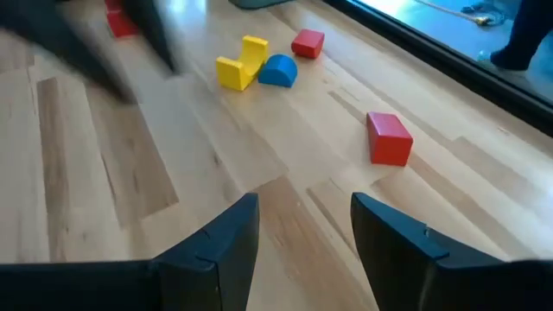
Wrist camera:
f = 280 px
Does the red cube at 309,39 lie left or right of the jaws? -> right
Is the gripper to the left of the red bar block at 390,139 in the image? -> yes
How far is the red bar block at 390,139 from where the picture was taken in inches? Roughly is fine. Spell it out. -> nine inches
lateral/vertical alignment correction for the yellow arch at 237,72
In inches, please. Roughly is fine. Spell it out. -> two inches to the left; one inch up
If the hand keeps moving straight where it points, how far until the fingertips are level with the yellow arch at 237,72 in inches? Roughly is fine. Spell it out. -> eight inches
